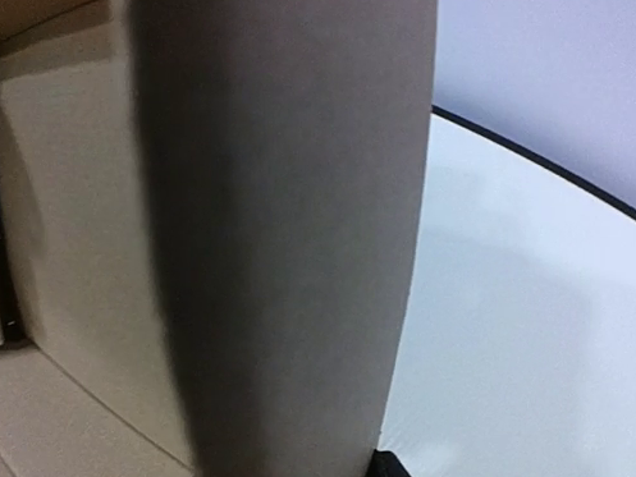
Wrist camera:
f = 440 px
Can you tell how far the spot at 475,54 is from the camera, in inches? 16.8 inches
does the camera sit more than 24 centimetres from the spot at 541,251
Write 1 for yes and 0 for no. 1
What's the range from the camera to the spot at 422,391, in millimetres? 286 millimetres
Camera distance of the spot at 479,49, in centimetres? 42.0 centimetres
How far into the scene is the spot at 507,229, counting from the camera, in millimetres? 366 millimetres
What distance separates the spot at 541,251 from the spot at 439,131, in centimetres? 18.6 centimetres
